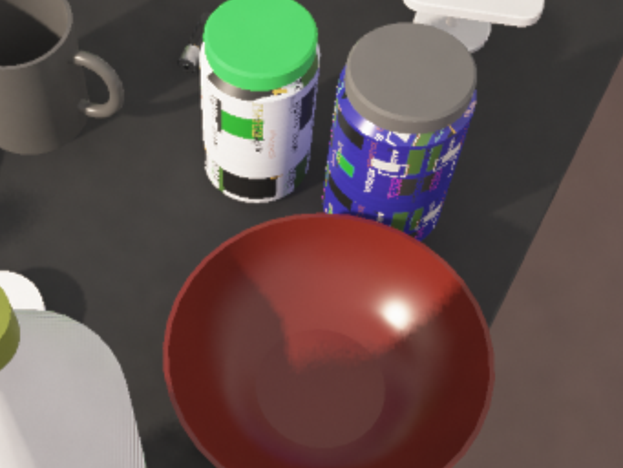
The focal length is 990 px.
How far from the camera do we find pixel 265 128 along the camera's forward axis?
618mm

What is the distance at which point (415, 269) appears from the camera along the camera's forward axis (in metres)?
0.624

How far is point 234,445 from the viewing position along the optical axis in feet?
1.891

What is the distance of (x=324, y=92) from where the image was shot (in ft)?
2.458

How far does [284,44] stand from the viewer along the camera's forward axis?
1.950 feet

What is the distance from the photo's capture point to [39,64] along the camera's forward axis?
0.634 meters

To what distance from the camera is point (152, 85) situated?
74.4cm
